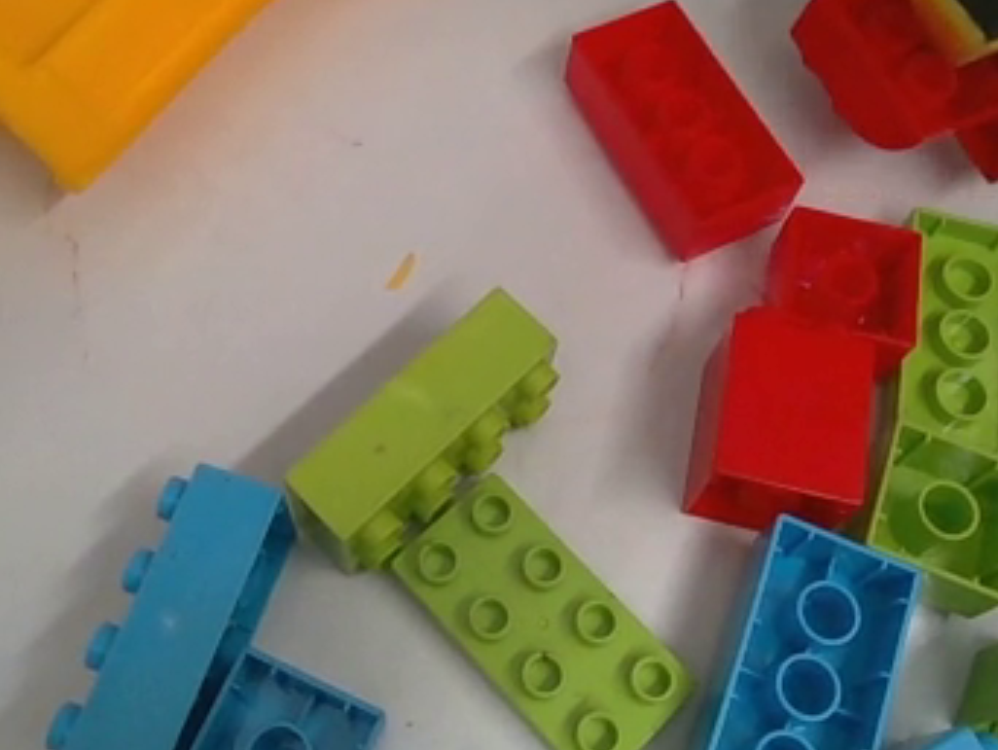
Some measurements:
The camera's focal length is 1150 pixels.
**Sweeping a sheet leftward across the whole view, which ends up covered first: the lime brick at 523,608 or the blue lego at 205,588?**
the lime brick

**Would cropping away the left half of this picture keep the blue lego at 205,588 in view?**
no

